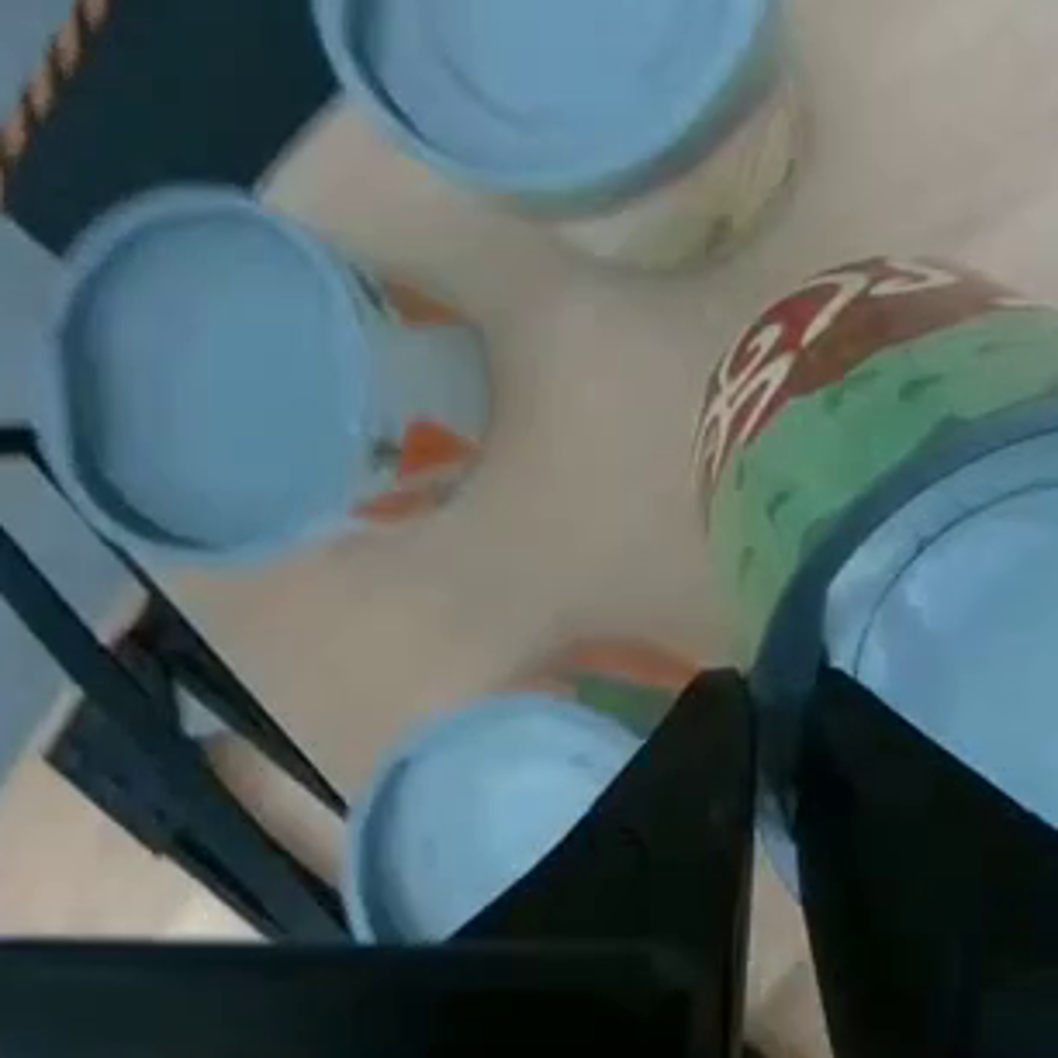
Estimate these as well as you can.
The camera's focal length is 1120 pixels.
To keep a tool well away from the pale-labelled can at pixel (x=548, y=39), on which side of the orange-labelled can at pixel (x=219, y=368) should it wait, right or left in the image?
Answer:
left
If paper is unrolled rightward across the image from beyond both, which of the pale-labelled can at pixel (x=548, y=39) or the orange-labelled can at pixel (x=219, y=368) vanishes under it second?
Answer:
the pale-labelled can
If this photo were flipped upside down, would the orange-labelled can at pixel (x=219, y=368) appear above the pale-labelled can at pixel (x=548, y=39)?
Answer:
yes
